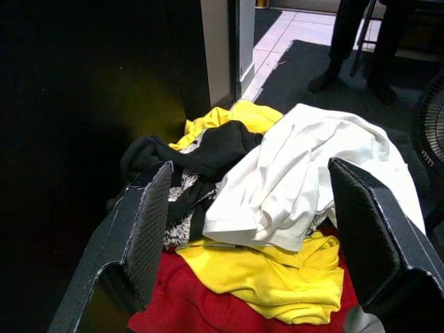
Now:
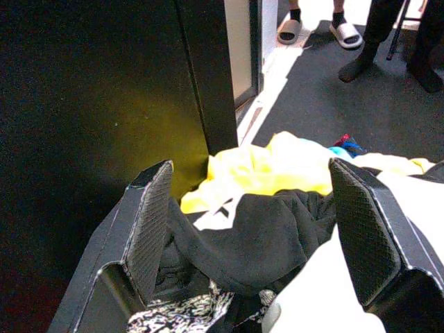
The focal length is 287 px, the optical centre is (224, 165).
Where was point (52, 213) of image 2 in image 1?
[78, 116]
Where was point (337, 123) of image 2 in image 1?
hidden
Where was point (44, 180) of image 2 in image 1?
[76, 90]
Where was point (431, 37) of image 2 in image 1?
[383, 57]
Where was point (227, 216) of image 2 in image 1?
[196, 143]
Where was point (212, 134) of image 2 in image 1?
[190, 107]
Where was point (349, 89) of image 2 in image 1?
[317, 98]
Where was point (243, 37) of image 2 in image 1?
[223, 48]
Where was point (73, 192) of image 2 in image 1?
[91, 107]
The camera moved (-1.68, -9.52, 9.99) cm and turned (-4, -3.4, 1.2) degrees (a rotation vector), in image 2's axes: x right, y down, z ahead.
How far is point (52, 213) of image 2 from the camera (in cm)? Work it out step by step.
In image 1: (78, 116)
Lens distortion: small
Without the rotation = (78, 116) rotated by (4, 3.4, -1.2) degrees = (96, 100)
Shift in y = 100 - 213 = -113 px
Pixels from centre = 100 - 165 = -65 px
Depth = (focal length × move down - pixels from centre × move ahead) / shift = (287 × (-9.52) - (-65) × 9.99) / (-113) = (-2732.24 - (-649.35)) / (-113) = -2082.89 / (-113) = 18.4 cm
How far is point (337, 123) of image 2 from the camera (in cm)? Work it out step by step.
In image 1: hidden, so can't triangulate
Estimated depth ≈ 107.7 cm
